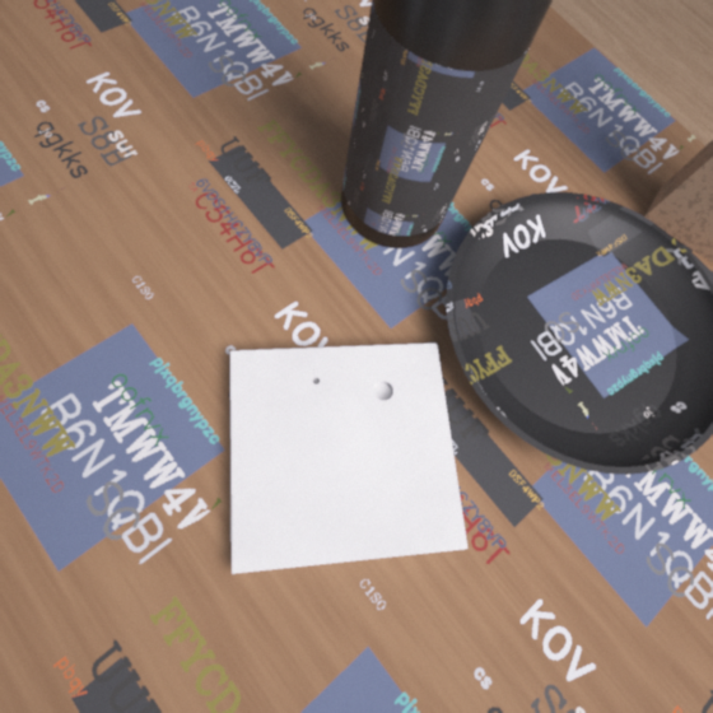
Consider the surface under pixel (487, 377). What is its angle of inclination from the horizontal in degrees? Approximately 32 deg.
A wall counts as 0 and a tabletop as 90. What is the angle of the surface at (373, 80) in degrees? Approximately 0 deg.
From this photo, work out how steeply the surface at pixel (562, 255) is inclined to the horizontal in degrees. Approximately 0 deg.
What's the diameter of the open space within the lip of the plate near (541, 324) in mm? Approximately 173 millimetres.
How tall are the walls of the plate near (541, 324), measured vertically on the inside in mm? Approximately 16 millimetres.
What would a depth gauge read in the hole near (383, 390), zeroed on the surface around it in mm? Approximately 6 millimetres.
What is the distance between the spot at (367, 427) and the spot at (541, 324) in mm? Approximately 130 millimetres.
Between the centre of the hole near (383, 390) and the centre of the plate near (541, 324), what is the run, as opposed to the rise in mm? Approximately 133 millimetres.
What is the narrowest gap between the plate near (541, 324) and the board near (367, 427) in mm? Approximately 10 millimetres.
